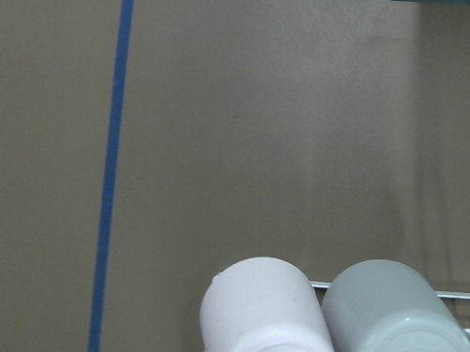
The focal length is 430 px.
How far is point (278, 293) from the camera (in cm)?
22.3
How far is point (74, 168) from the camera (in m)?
0.364
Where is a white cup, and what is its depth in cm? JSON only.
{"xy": [264, 331], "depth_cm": 19.7}
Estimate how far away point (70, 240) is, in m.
0.361
